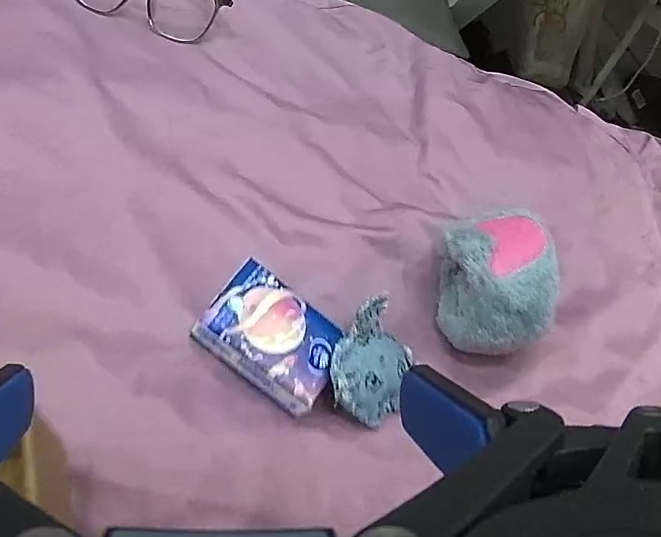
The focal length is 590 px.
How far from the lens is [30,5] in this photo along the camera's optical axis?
1.267ft

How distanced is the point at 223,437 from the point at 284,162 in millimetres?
188

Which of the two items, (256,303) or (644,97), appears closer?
(256,303)

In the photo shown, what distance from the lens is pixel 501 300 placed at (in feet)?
1.015

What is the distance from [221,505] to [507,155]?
352 millimetres

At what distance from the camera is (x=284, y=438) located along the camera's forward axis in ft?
0.949

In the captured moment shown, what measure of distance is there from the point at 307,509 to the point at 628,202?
0.401m

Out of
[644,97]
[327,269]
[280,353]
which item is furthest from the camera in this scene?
[644,97]

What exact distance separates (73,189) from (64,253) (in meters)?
0.044

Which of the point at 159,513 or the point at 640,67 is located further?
the point at 640,67

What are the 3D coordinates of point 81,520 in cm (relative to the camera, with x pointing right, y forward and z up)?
(-10.8, 23.3, -11.8)

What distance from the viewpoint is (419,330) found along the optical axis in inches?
13.89

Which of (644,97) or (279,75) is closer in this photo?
(279,75)

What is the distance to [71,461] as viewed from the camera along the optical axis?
0.802ft

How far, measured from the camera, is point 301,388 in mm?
293

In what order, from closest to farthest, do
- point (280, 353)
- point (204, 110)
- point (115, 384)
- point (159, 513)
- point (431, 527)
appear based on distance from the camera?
point (431, 527) → point (159, 513) → point (115, 384) → point (280, 353) → point (204, 110)

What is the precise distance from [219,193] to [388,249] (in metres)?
0.113

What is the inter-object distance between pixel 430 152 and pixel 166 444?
11.40 inches

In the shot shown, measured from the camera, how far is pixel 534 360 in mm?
365

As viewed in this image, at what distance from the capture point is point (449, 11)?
2.253 ft

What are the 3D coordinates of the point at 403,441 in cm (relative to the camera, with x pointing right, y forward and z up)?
(4.1, 30.8, -9.3)

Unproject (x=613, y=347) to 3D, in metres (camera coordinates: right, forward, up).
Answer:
(0.210, 0.394, -0.059)

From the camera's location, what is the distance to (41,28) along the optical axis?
37.5 centimetres
